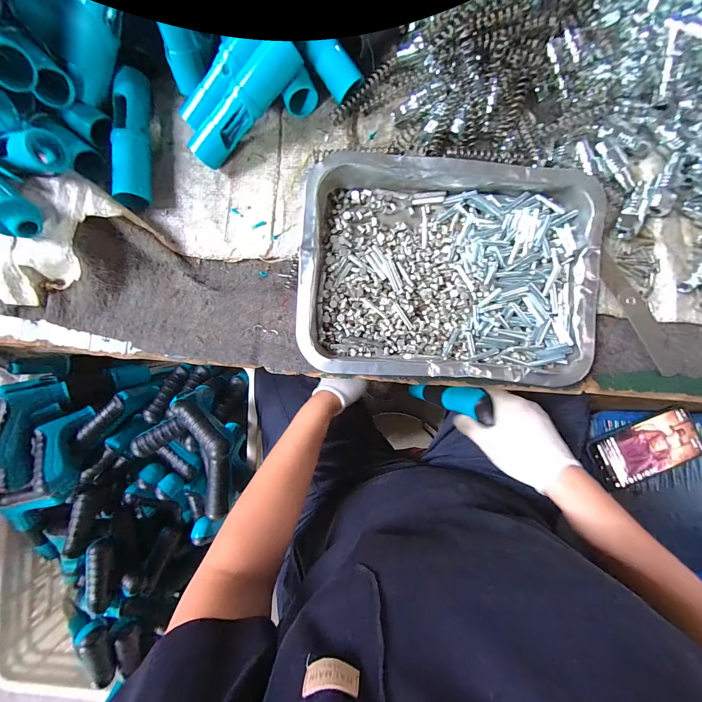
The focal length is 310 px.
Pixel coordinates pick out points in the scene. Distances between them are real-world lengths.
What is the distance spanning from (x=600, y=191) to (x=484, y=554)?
307mm

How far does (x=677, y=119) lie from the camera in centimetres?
27.9

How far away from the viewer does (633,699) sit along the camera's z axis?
0.496 ft

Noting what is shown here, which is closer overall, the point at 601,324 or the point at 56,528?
the point at 601,324

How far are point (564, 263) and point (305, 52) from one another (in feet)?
0.980

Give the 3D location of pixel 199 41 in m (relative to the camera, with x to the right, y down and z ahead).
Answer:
(-0.138, -0.282, 0.285)

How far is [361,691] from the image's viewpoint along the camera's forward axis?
155 mm

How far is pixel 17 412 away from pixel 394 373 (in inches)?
22.87

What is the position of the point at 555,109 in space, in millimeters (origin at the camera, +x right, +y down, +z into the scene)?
(192, -226, 293)

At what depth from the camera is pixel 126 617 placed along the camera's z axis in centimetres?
51.3

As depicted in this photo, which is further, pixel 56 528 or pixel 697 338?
pixel 56 528

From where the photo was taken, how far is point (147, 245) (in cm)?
29.0

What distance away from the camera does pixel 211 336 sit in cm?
29.4

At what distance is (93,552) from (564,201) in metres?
0.799

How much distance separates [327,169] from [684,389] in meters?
0.381

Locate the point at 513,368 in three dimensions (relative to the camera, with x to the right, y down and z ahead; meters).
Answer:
(0.140, 0.015, 0.269)

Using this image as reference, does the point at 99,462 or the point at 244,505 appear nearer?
the point at 244,505

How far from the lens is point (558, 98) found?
29.3 centimetres

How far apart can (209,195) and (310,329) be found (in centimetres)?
17.3

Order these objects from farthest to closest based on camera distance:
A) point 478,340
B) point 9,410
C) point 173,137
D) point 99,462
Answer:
1. point 99,462
2. point 9,410
3. point 173,137
4. point 478,340

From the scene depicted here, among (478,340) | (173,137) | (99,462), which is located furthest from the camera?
(99,462)

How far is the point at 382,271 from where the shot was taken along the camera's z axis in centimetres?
28.7

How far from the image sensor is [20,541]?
57.0 cm
